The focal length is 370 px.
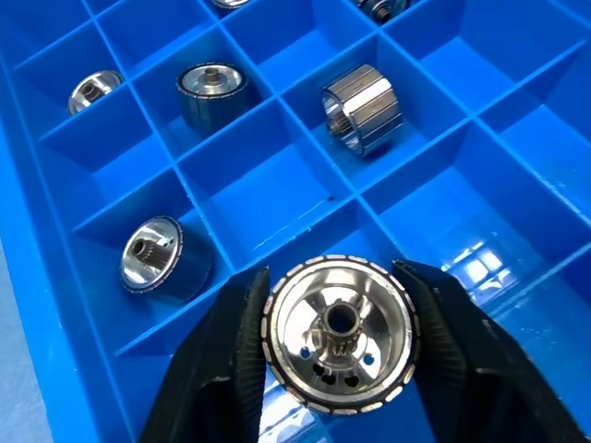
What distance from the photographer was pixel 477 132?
0.13m

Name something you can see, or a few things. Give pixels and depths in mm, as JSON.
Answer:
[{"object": "roller", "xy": [339, 334], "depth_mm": 81}]

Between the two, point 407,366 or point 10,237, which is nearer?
point 407,366

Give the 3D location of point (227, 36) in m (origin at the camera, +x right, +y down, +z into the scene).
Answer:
(-0.032, -0.088, 0.171)

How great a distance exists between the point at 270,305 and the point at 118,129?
0.14 metres

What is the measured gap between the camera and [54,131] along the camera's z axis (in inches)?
6.59

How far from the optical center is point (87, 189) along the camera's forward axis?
18.0 centimetres

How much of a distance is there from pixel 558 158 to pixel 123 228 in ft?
0.62

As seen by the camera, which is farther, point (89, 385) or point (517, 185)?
point (517, 185)

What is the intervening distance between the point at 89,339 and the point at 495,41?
20.6 cm

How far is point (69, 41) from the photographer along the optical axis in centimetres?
19.2

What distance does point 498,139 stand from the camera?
0.13 metres

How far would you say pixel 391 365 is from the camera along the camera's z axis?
0.08m

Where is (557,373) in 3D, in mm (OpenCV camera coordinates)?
(90, 52, 124)

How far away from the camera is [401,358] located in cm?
8.3

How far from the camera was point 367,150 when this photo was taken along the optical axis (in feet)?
0.52

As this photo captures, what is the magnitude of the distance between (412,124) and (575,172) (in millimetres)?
70

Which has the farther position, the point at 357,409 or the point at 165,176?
the point at 165,176
